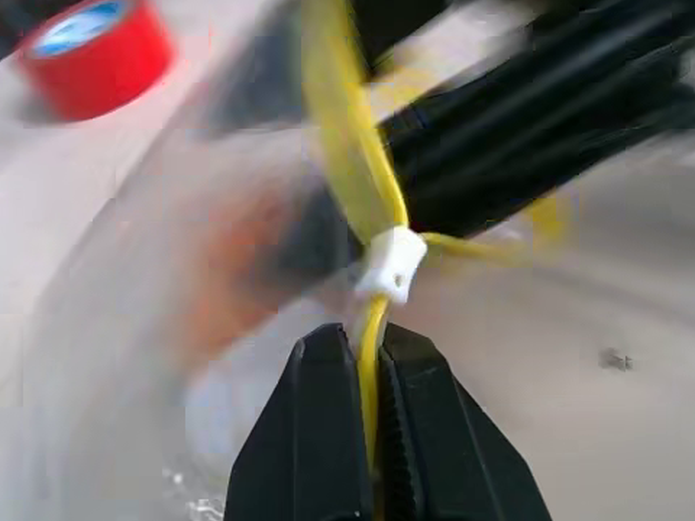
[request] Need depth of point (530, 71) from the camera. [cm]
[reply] About 11.2 cm from the camera.
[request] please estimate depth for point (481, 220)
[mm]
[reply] Roughly 120 mm from the viewpoint.
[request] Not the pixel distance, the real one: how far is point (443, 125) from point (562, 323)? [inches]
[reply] About 3.7 in, straight-line.
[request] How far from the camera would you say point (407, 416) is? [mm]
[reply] It's roughly 68 mm from the lens.
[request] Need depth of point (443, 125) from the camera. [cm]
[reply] Roughly 11.4 cm.
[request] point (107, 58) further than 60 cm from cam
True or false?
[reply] False
